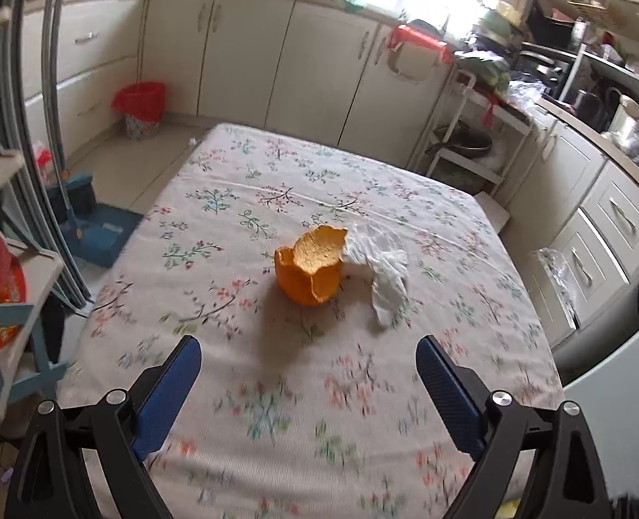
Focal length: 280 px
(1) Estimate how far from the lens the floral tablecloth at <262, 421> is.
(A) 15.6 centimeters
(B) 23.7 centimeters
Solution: A
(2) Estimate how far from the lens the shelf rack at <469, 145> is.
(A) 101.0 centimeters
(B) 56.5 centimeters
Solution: A
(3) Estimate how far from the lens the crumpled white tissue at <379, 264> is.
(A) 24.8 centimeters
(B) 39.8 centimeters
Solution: A
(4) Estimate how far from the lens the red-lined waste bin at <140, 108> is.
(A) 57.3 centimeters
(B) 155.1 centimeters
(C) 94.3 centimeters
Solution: C
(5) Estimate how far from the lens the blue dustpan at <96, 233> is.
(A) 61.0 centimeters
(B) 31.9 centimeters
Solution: A
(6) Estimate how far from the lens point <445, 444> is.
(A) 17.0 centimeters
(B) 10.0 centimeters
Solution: A
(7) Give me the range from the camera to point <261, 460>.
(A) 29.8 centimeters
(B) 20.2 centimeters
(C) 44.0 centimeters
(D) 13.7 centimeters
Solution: D
